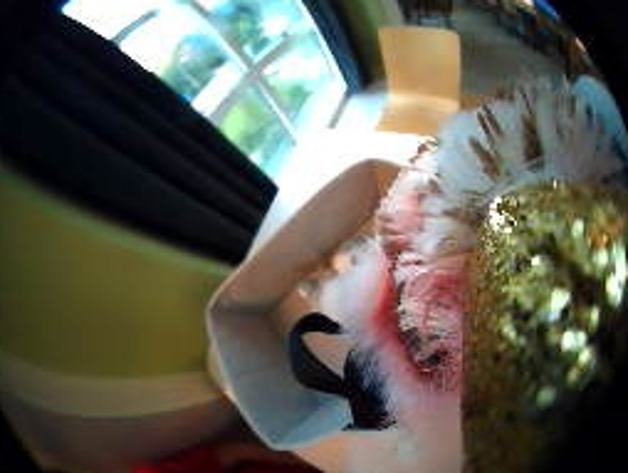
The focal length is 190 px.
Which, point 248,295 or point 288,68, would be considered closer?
point 248,295

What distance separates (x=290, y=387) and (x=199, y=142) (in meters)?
0.626

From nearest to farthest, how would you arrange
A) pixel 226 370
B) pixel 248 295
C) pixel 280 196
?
pixel 226 370 < pixel 248 295 < pixel 280 196

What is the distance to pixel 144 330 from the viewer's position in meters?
0.305

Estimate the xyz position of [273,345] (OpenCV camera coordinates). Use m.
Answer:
(-0.068, 0.206, 0.328)

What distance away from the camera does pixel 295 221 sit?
0.898ft

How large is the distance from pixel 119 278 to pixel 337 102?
133.8 centimetres

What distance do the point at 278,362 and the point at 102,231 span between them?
415mm

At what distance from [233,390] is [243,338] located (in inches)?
3.72

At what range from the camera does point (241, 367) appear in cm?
24.3

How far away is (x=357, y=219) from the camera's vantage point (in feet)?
1.161

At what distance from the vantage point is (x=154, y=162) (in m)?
0.344

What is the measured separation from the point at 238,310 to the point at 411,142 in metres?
0.542

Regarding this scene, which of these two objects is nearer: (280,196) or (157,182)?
(157,182)

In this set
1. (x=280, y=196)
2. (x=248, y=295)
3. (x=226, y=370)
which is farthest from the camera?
(x=280, y=196)

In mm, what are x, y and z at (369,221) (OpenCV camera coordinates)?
(111, -28, 380)

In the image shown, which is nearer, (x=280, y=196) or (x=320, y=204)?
(x=320, y=204)

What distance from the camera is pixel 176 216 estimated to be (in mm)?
417

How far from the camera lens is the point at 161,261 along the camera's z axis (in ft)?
1.094

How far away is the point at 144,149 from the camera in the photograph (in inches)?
12.31

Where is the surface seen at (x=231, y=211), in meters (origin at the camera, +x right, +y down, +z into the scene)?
(-0.258, -0.077, 0.561)

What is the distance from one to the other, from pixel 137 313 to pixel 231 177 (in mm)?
462

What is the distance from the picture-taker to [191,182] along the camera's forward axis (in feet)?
1.432
